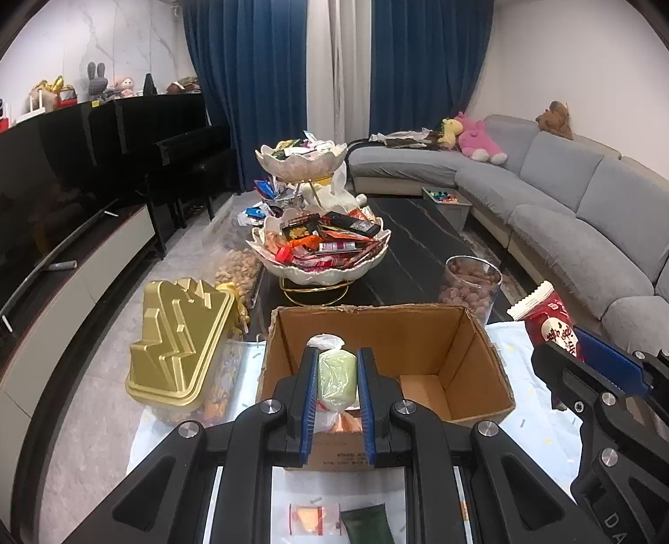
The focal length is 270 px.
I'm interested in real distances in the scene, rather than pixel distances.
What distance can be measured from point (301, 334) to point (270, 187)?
691 millimetres

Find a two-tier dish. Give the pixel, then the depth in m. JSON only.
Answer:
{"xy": [323, 247], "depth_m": 0.485}

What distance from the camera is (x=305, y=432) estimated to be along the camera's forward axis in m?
0.07

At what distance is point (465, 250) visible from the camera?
71.0cm

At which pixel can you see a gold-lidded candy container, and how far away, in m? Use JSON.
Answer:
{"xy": [177, 344], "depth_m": 0.278}

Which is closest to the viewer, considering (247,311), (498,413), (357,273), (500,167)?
(498,413)

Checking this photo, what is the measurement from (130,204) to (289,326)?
1.66 metres

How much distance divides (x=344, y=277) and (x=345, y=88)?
235.0 centimetres

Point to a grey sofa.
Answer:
(583,234)

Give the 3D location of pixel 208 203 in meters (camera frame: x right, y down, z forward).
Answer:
(-0.927, -0.514, 1.806)

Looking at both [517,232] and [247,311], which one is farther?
[517,232]

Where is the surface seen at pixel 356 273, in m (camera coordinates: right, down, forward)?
(0.037, 0.002, 0.468)

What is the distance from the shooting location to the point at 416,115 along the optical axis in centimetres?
222.4

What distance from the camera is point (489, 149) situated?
1.80 meters

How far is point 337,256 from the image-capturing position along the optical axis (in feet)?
1.61

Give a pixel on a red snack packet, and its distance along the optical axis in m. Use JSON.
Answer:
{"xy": [550, 324], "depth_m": 0.094}

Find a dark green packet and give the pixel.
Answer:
[369, 534]

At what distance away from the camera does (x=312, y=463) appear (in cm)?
23.9

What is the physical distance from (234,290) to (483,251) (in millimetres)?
1497

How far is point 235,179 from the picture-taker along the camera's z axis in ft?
8.02

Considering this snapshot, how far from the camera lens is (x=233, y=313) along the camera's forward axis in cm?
38.9

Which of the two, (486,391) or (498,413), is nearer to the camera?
(498,413)

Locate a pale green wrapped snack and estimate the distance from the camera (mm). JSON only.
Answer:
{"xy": [338, 377], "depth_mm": 109}
